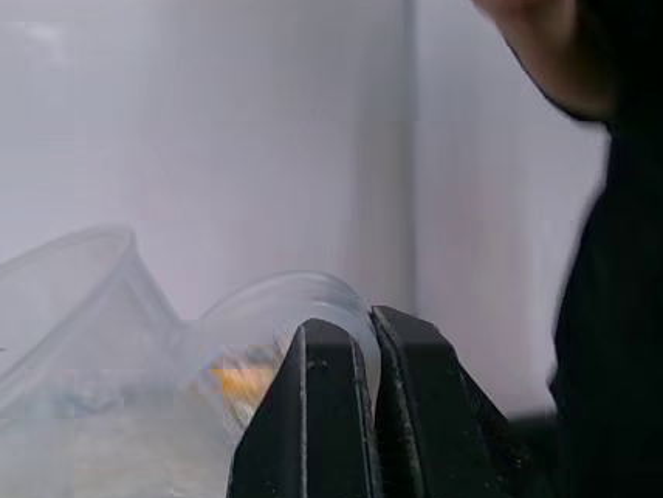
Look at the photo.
The distance from the camera to the point at column 454, row 185 is 0.908 meters.
The z-distance from the camera to the point at column 403, row 390 is 0.072 meters.
Along the camera's viewing axis, the point at column 383, row 152 is 0.916 meters out.
The distance between the lens and the point at column 271, row 419 is 0.068 meters.
The distance from the camera to the point at column 374, row 112 is 0.905 meters.
In this image, the depth of the point at column 335, row 5 is roughly 0.872 meters.
The range from the camera to the point at column 288, row 140 is 0.858 meters.
The distance of the point at column 271, row 419 from the point at column 383, row 152 is about 0.867 meters.
